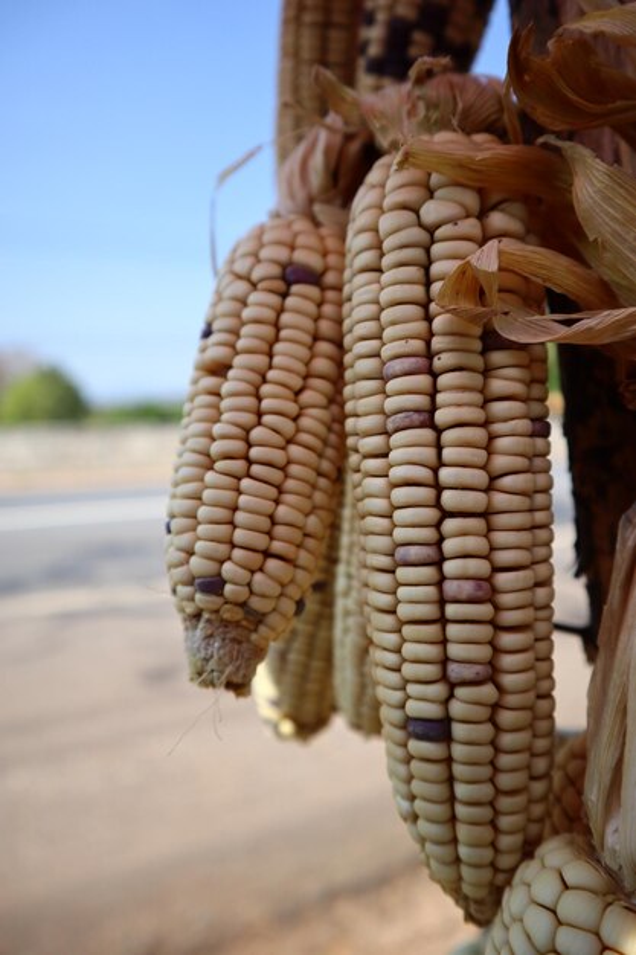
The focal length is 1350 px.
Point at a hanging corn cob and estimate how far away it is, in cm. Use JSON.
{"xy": [449, 525], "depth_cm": 31.0}
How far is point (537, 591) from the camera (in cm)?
31.5
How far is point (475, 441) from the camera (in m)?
0.31
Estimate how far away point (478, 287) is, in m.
0.31
